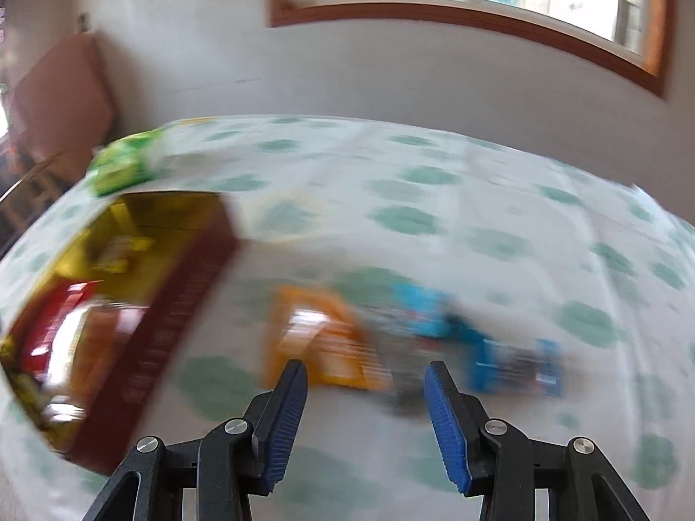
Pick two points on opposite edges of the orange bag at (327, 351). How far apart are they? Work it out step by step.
Real span ≈ 5.5 cm
Endpoints: (326, 385), (330, 292)
Span in the image = √((330 − 326)² + (385 − 292)²) = 93 px
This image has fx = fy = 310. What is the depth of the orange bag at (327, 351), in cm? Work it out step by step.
Distance from the camera = focal length × real span ÷ span in the image = 310 × 5.5 ÷ 93 = 18.3 cm
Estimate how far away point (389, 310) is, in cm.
18.1
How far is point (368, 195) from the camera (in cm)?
31.5
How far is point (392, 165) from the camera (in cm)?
36.5
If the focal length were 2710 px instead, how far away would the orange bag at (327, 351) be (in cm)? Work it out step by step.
Distance from the camera = focal length × real span ÷ span in the image = 2710 × 5.5 ÷ 93 = 160.3 cm
